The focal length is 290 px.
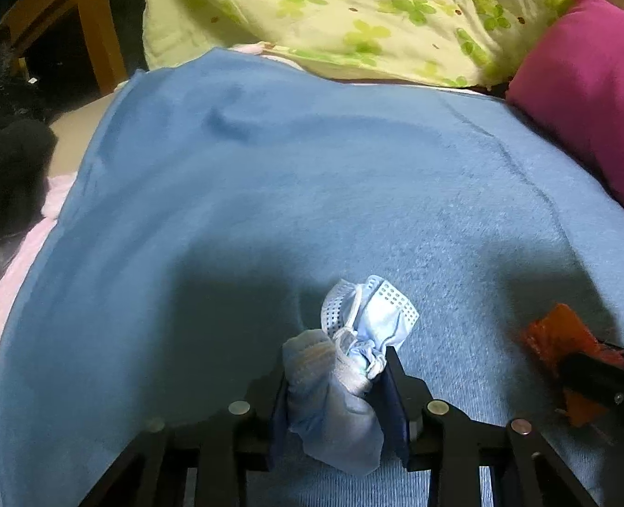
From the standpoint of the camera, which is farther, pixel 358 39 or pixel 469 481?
pixel 358 39

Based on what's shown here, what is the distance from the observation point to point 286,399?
0.088 meters

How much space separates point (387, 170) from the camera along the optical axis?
0.215m

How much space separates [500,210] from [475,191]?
0.082 feet

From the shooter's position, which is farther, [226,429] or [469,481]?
[226,429]

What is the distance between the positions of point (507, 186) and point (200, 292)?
0.246 m

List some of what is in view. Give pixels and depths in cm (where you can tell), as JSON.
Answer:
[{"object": "crumpled face mask", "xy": [335, 381], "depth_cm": 8.9}, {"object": "soft blue blanket", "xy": [335, 186], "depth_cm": 20.8}, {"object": "quilted pale-yellow cover", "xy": [357, 15]}]

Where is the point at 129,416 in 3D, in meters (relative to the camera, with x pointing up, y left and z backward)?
(-0.084, 0.103, -0.112)

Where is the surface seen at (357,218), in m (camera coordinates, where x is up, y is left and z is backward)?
(0.023, -0.030, -0.183)

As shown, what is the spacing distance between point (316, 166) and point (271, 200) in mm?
53

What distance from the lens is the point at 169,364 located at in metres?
0.131

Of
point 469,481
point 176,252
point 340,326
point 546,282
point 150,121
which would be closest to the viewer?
point 469,481

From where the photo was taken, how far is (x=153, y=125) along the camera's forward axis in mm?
295

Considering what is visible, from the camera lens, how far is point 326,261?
0.536ft

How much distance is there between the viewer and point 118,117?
300 millimetres

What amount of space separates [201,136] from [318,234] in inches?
8.63

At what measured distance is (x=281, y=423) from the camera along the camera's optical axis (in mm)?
78

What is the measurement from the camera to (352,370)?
95 millimetres
